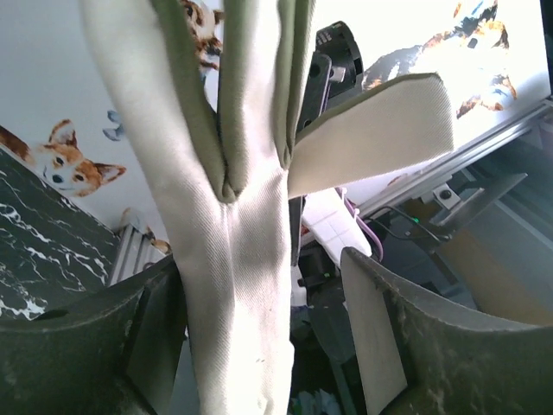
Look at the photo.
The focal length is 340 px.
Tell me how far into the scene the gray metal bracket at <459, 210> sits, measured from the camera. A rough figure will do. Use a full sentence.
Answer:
By my estimate, the gray metal bracket at <459, 210> is 29 in from the camera.
